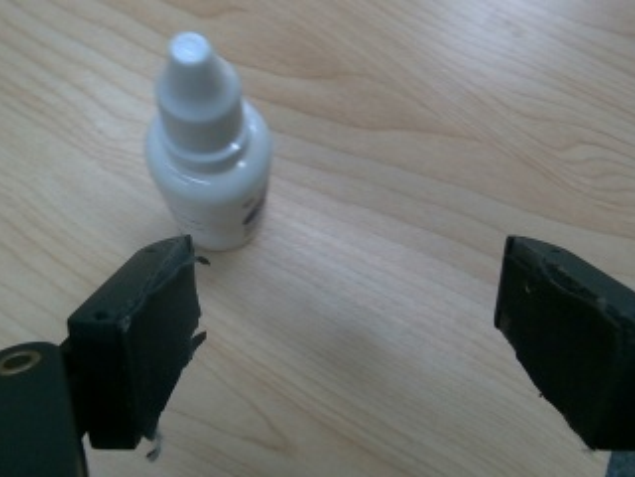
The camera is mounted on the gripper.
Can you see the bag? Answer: no
Point to a dropper bottle. Answer 'none' if you can't see it. Answer: (209, 150)
